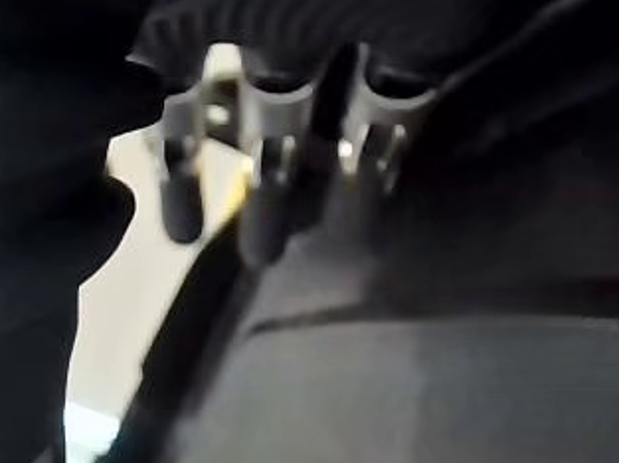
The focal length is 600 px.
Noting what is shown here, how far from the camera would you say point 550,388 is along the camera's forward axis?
12.5 centimetres

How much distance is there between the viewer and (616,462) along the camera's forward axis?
0.363 ft

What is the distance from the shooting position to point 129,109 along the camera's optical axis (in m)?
0.062

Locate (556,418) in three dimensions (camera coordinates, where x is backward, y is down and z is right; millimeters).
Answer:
(-121, 35, 45)

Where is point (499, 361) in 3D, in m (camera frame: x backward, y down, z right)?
(-0.132, 0.027, 0.038)

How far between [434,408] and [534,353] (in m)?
0.023

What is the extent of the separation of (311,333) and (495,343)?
0.042 m

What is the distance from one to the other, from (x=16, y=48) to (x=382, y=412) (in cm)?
11.1

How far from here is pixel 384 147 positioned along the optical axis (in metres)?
0.125

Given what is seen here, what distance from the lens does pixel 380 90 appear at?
0.365 feet

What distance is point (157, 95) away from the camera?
0.067m

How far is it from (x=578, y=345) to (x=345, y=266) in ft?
0.172

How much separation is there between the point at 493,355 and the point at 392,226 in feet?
0.125

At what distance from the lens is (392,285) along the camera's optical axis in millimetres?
147

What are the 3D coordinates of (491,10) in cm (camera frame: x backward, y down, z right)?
(-8.9, -2.9, 2.4)

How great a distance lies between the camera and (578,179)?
13.7cm

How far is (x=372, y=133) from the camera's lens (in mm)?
122

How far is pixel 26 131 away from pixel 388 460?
0.349 ft
